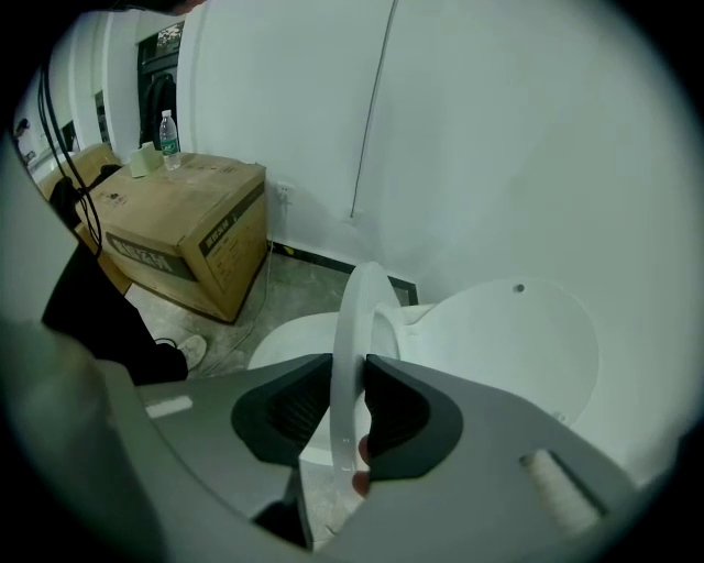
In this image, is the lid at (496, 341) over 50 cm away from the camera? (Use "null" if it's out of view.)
no
